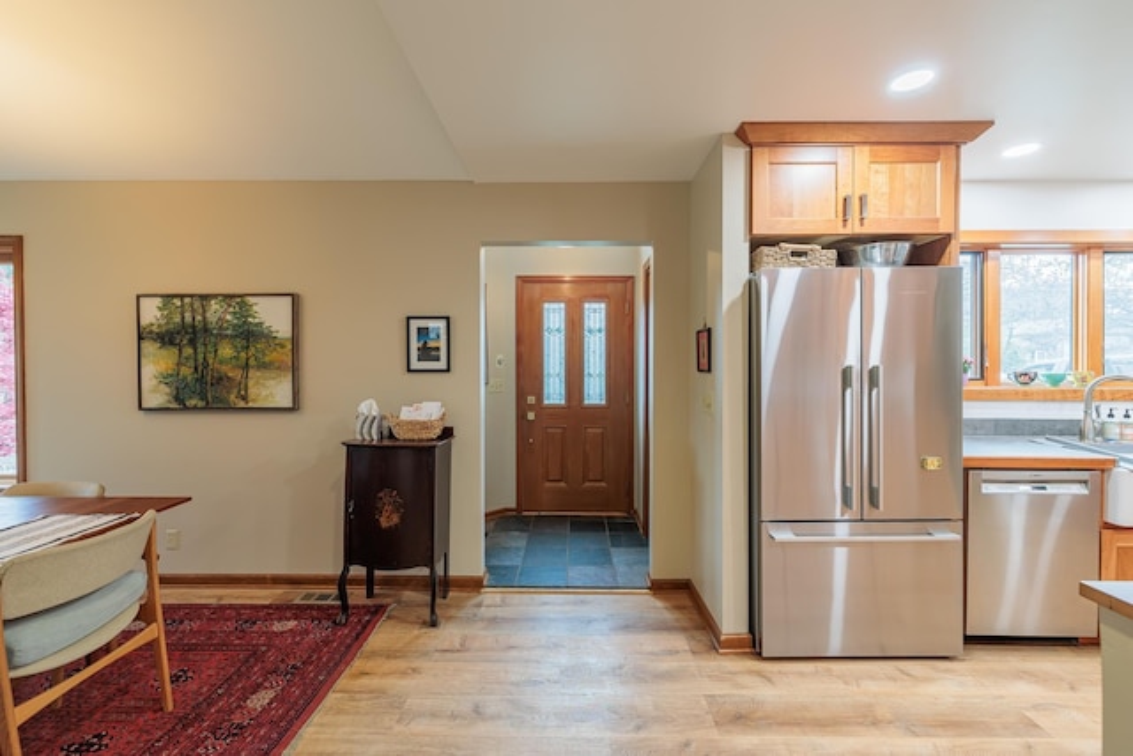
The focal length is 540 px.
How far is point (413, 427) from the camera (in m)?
2.918
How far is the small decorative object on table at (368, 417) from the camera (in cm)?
293.9
